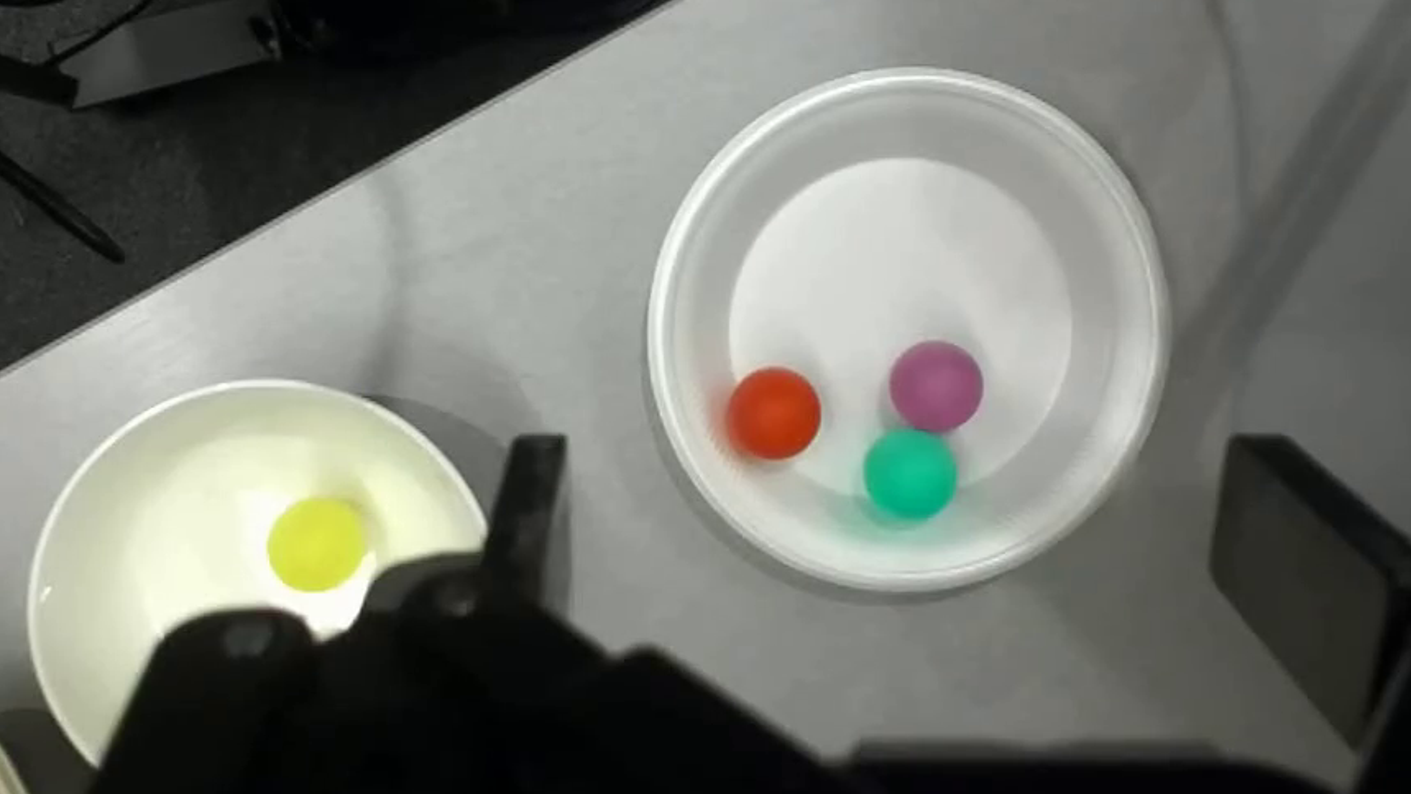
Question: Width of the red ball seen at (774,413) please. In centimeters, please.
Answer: About 4.2 centimeters.

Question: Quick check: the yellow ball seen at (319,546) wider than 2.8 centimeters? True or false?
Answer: True.

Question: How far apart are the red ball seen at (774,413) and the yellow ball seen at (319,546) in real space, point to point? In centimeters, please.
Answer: About 19.6 centimeters.

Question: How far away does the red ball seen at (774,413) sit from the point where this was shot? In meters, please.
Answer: About 0.509 meters.

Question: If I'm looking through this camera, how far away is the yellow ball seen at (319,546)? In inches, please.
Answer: About 19.5 inches.

